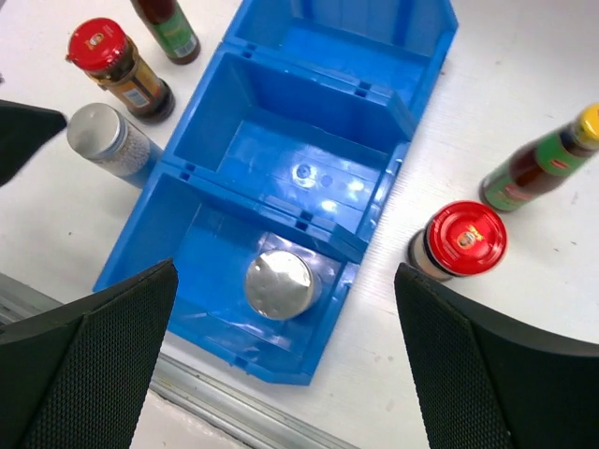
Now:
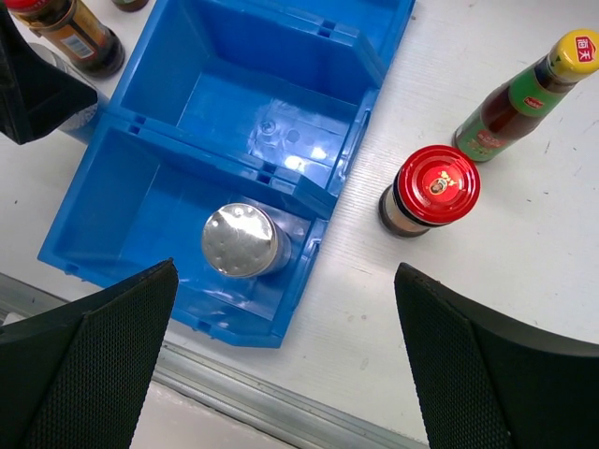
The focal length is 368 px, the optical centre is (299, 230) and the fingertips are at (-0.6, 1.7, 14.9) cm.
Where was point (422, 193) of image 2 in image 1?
[450, 246]
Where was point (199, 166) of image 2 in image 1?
[240, 210]
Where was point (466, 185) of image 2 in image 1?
[494, 240]
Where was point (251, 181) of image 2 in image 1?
[288, 226]
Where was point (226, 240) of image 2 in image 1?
[267, 285]
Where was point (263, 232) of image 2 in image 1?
[301, 278]
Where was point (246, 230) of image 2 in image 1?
[286, 276]
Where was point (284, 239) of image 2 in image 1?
[317, 280]
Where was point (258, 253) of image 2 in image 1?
[296, 298]
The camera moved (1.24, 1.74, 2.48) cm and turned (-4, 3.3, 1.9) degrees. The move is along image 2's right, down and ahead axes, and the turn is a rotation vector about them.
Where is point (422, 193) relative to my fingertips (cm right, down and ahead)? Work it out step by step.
Same point in image 1: (450, 246)
Lens distortion: small
Without the rotation = (450, 246) rotated by (4, -3.3, -1.9) degrees = (426, 216)
Disparity in y = 216 - 193 = 23 px
Pixels from centre = 216 - 230 = -14 px
Depth = (focal length × move down - pixels from centre × move ahead) / disparity = (368 × 1.74 - (-14) × 2.48) / 23 = (640.32 - (-34.72)) / 23 = 675.04 / 23 = 29.3 cm
Right of the camera = (x - centre x) × depth / focal length = (422 - 299) × 29.3 / 368 = 9.8 cm
Down from the camera = (y - centre y) × depth / focal length = (193 - 230) × 29.3 / 368 = -2.9 cm
From the fingertips = (right, down, depth) - fingertips = (9.8, -2.9, 29.3) - (-0.6, 1.7, 14.9) = (10.4, -4.6, 14.4) cm
If I closed now, would that point be between the fingertips? no
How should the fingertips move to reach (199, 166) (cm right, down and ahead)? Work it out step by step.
Same point in image 1: (240, 210)
Lens distortion: small
Without the rotation = (240, 210) rotated by (4, -3.3, -1.9) degrees = (217, 186)
Disparity in y = 186 - 166 = 20 px
Pixels from centre = 186 - 230 = -44 px
Depth = (focal length × move down - pixels from centre × move ahead) / disparity = (368 × 1.74 - (-44) × 2.48) / 20 = (640.32 - (-109.12)) / 20 = 749.44 / 20 = 37.5 cm
Right of the camera = (x - centre x) × depth / focal length = (199 - 299) × 37.5 / 368 = -10.2 cm
Down from the camera = (y - centre y) × depth / focal length = (166 - 230) × 37.5 / 368 = -6.5 cm
From the fingertips = (right, down, depth) - fingertips = (-10.2, -6.5, 37.5) - (-0.6, 1.7, 14.9) = (-9.6, -8.2, 22.6) cm
If I closed now, would that point be between the fingertips? no
